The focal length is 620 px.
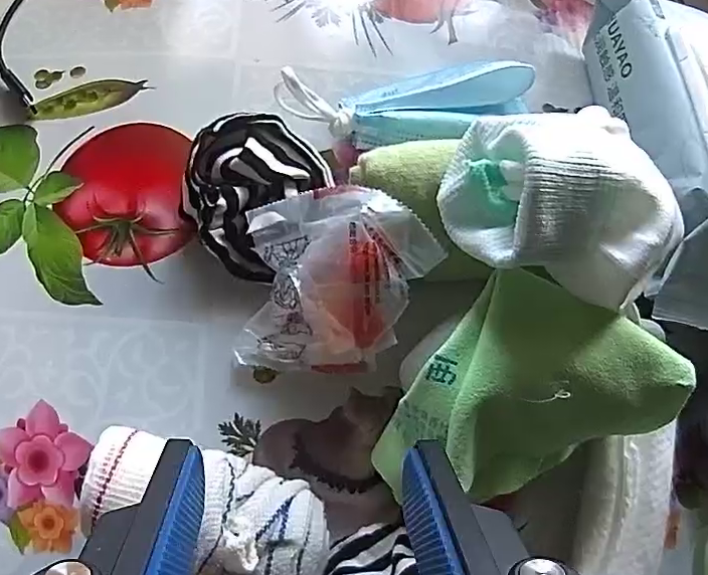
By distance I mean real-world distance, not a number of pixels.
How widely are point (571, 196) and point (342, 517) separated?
0.448ft

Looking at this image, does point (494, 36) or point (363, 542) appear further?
point (494, 36)

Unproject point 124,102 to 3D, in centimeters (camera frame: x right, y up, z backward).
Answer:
(-10.3, 8.5, -25.8)

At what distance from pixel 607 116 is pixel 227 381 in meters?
0.16

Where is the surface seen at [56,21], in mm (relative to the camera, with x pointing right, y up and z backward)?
(-148, 137, -268)

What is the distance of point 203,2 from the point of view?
0.28 metres

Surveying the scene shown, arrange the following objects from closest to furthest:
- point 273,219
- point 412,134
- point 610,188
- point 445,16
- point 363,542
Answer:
point 610,188, point 363,542, point 273,219, point 412,134, point 445,16

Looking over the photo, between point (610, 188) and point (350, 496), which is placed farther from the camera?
point (350, 496)

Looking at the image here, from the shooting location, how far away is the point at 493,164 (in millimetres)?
176

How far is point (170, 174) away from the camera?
24.9 centimetres

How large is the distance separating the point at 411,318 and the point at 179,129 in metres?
0.13

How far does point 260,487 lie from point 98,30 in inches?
9.06

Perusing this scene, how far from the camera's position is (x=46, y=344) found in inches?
8.59

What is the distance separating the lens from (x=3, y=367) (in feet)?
0.70

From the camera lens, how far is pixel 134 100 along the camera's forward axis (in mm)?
259

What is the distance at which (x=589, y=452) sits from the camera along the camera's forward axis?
0.711 feet

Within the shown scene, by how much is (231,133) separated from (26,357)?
11.8 centimetres

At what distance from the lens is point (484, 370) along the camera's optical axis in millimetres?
175

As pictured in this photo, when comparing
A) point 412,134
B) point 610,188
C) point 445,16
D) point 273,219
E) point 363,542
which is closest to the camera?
point 610,188

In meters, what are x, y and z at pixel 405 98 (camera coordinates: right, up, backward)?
(0.022, 0.078, -0.246)

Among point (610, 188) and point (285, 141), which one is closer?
point (610, 188)

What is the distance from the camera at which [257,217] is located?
22.6cm

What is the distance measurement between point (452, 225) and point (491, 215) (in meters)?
0.01
